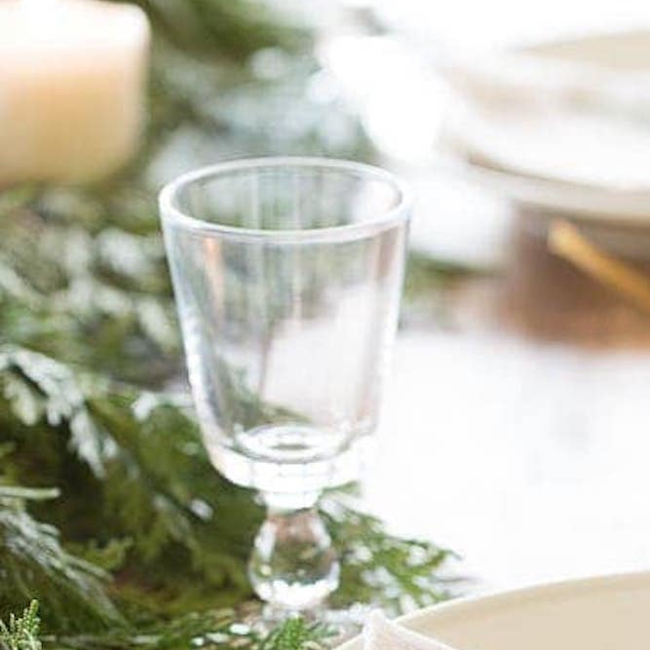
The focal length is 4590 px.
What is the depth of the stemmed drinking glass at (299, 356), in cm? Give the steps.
Edge pixels: (282, 157), (282, 613)
Actual size: about 15.6 cm
Size in pixels = 613 - 157 = 456 px
Depth = focal length * actual size / size in pixels = 4590 * 15.6 / 456 = 157.0 cm
